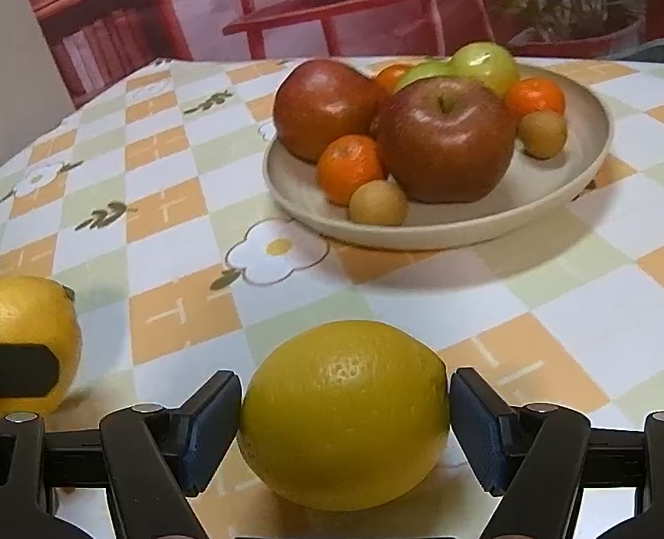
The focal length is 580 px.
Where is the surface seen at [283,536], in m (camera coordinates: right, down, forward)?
(-0.016, 0.087, 0.174)

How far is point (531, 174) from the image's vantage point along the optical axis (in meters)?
0.290

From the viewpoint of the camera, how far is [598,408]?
18.1 centimetres

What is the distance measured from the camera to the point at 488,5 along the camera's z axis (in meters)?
0.940

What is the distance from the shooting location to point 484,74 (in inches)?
12.75

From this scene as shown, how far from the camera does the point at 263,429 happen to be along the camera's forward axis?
0.439 feet

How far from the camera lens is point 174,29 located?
32.61 inches

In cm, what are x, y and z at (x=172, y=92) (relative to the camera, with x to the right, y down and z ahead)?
(-16.3, -17.9, 55.3)

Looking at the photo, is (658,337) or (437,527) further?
(658,337)

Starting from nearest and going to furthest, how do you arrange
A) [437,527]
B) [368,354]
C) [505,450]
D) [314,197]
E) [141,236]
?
[505,450] < [368,354] < [437,527] < [314,197] < [141,236]

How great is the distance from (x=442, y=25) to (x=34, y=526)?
3.366ft

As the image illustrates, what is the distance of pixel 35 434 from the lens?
0.084m

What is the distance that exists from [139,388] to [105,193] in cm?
21.1

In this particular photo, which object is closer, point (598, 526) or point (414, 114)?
point (598, 526)

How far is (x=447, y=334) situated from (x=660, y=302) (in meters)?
0.090

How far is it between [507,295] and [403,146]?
8.3 cm

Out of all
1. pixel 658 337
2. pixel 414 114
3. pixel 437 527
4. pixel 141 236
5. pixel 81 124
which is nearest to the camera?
pixel 437 527

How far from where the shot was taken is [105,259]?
335 millimetres

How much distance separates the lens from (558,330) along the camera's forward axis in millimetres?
212

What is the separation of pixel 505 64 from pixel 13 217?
0.389m

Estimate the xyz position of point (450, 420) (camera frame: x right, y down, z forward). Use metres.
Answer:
(0.029, 0.038, 0.138)

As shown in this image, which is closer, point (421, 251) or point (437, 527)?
point (437, 527)

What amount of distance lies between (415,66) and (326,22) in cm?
63.9
